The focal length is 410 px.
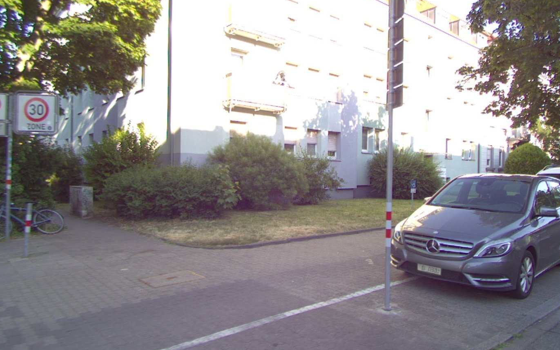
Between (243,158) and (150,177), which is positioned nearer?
(150,177)

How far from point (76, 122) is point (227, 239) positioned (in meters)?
21.0

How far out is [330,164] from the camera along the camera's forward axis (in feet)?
63.7

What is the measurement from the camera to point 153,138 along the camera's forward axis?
1519 cm

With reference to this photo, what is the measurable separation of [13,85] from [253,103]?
7.96 m

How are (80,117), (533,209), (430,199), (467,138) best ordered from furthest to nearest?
(467,138)
(80,117)
(430,199)
(533,209)

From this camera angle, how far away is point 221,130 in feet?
51.0

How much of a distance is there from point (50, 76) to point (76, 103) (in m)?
12.7

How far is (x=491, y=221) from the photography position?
204 inches

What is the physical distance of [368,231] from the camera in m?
10.3

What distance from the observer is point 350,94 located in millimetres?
20276

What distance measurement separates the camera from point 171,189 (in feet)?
34.4

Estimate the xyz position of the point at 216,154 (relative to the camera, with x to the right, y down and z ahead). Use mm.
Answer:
(-2175, -690, 13919)

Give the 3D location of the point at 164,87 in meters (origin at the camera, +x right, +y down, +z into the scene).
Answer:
(-4.38, -3.20, 15.49)

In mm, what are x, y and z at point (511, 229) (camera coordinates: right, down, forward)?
(2918, 658, 5069)

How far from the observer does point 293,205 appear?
14346 millimetres

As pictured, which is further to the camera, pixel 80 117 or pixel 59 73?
pixel 80 117

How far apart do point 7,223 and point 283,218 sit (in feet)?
21.9

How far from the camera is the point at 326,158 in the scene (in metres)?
16.3

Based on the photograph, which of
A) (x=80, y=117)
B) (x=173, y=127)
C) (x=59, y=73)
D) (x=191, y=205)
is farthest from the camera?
(x=80, y=117)

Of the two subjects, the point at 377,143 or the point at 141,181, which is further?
the point at 377,143

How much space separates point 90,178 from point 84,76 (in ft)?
12.3

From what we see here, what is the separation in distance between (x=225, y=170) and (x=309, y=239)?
5073 millimetres
